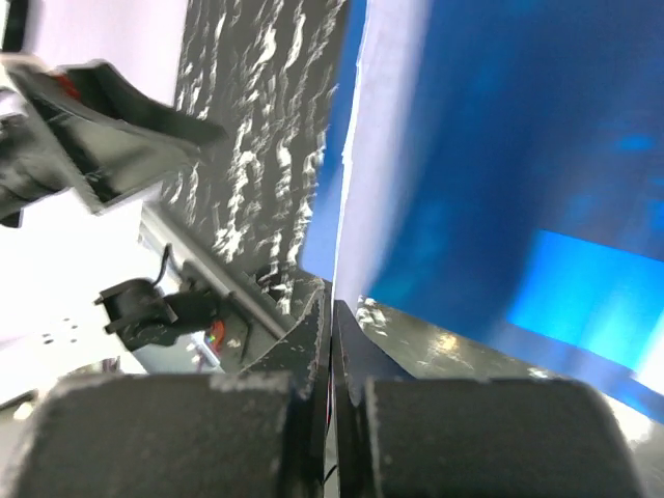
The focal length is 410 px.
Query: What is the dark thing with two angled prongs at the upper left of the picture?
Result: Another robot gripper
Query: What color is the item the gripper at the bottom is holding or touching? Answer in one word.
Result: Blue
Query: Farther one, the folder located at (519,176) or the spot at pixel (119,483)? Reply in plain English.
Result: Of the folder located at (519,176) and the spot at pixel (119,483), the one with the larger depth is the folder located at (519,176).
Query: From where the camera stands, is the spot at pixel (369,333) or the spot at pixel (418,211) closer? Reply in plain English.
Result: Comparing the spot at pixel (369,333) and the spot at pixel (418,211), the smaller distance from the camera belongs to the spot at pixel (369,333).
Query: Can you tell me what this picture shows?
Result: A close-up view from a gripper with dark fingers at the edge of a blue, folder-like item, with a dark surface with white streaks beneath it and another robot gripper at the upper left.
